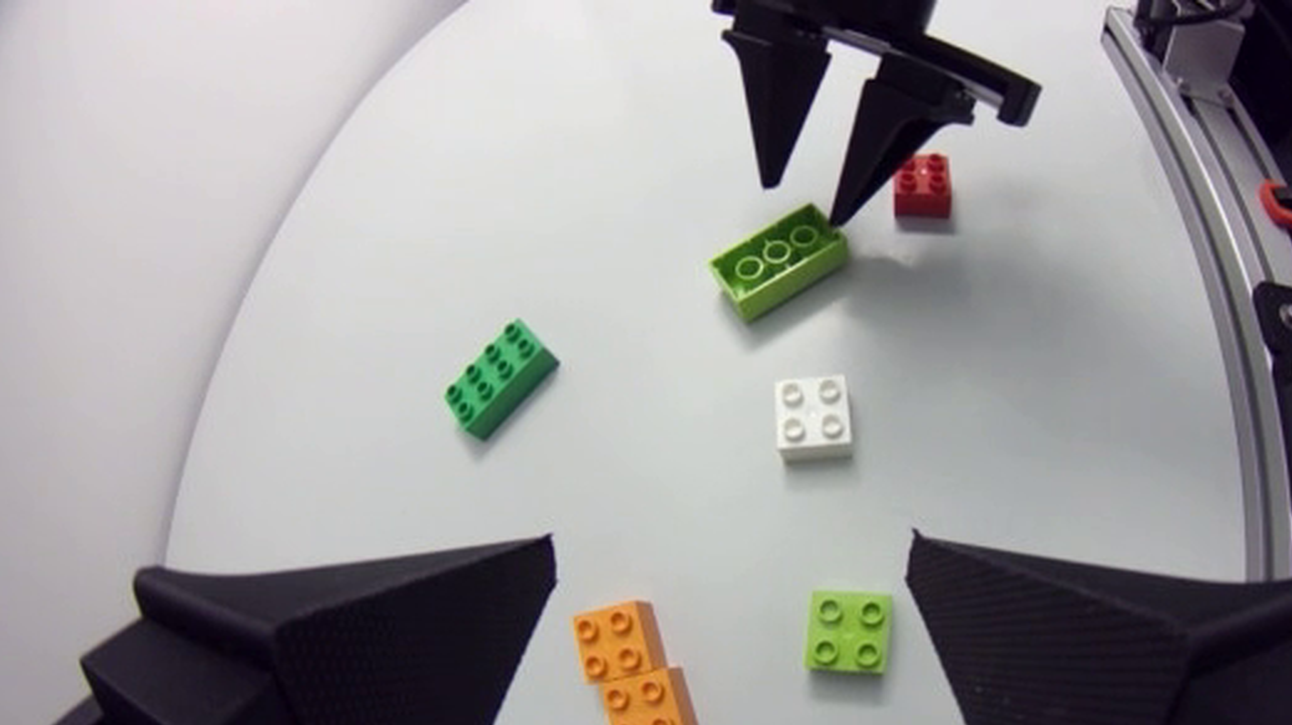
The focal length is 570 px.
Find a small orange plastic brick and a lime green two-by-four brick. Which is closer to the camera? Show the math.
Small orange plastic brick: at (617, 631), depth ≈ 21.7 cm
Lime green two-by-four brick: at (793, 249), depth ≈ 27.2 cm
Comparison: 21.7 < 27.2
Closer: small orange plastic brick
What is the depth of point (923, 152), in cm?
30.0
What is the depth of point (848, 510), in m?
0.235
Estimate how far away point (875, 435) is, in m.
0.245
